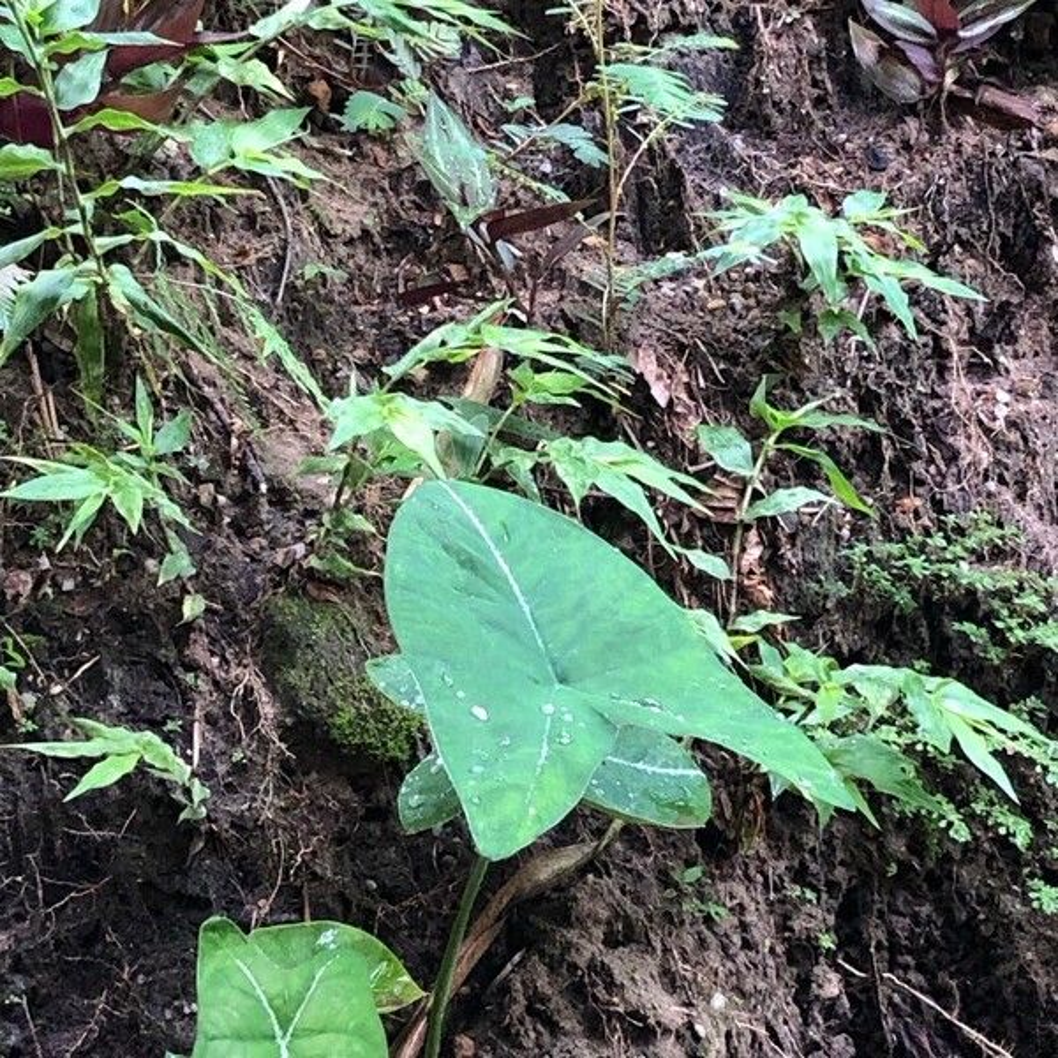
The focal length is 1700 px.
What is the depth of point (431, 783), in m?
0.821
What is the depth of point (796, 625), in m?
1.132
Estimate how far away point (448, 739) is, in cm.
64.8
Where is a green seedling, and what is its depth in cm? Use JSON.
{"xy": [833, 258], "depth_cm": 110.5}
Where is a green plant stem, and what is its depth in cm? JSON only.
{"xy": [60, 141], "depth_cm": 89.6}
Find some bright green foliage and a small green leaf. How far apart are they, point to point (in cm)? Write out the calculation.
Bright green foliage: pixel (556, 662), depth ≈ 70.6 cm
Small green leaf: pixel (785, 503), depth ≈ 107.8 cm
Offset across the image ≈ 16.7 cm
Depth offset = 107.8 - 70.6 = 37.2 cm
Distance = sqrt(offset across the image^2 + depth offset^2) = sqrt(16.7^2 + 37.2^2) = 40.8 cm
